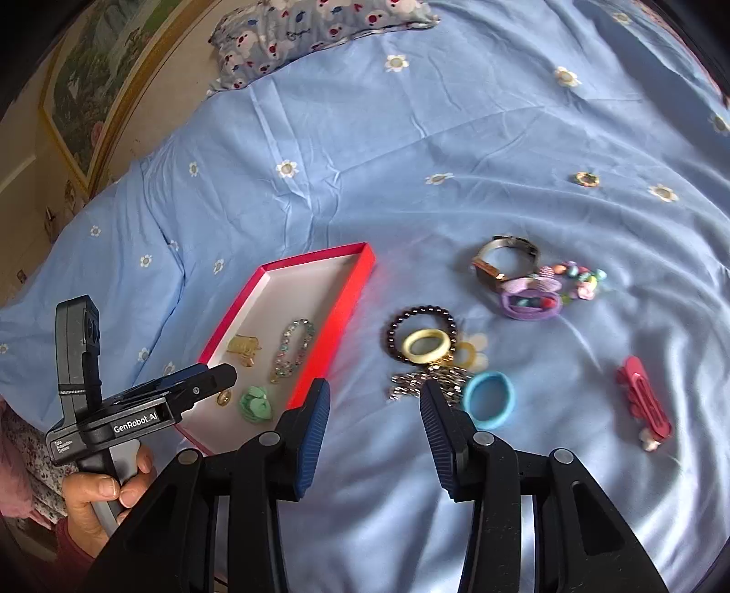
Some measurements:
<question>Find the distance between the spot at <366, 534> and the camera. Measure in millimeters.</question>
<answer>131 mm</answer>
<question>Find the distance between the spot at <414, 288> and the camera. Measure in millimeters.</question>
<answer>276 mm</answer>
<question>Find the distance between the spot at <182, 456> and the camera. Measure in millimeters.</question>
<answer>63 mm</answer>
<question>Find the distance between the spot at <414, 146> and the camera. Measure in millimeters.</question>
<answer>441 mm</answer>
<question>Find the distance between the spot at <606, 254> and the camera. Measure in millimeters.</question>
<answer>172 mm</answer>
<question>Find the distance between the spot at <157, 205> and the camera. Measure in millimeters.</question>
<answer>697 mm</answer>
